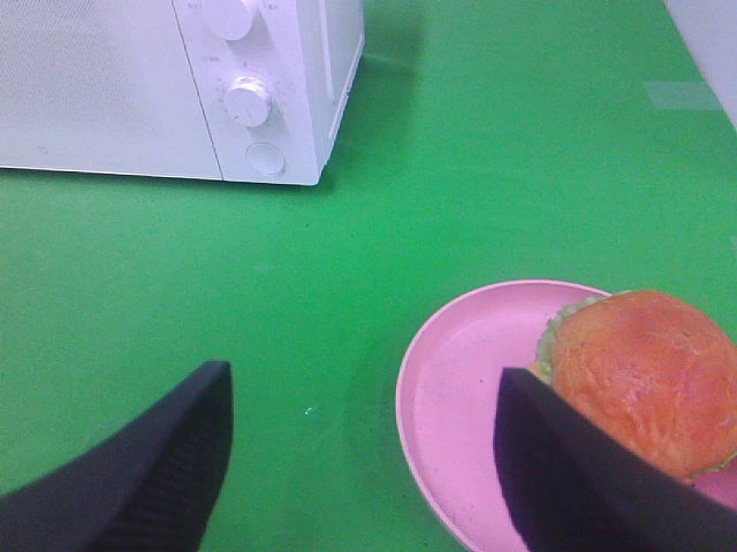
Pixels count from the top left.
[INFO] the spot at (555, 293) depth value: 43 centimeters
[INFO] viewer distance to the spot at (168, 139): 52 centimeters
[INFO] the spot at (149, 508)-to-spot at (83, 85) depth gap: 42 centimeters
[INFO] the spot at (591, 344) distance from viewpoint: 32 centimeters
